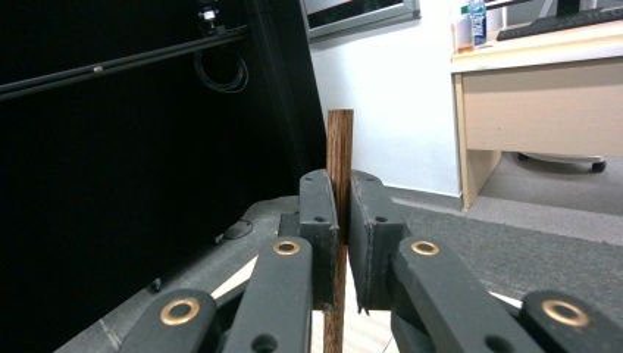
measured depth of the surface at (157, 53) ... 50 inches
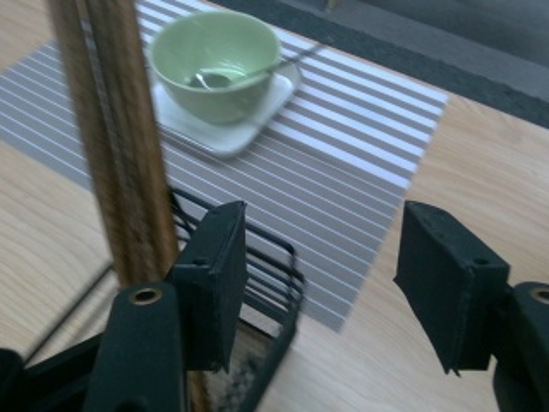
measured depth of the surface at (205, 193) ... 14 inches
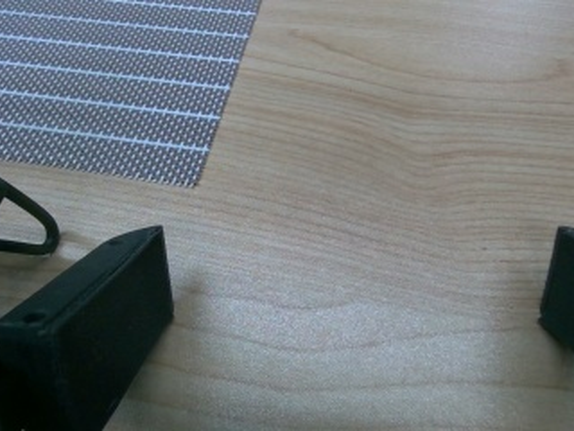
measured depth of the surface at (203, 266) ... 4 inches
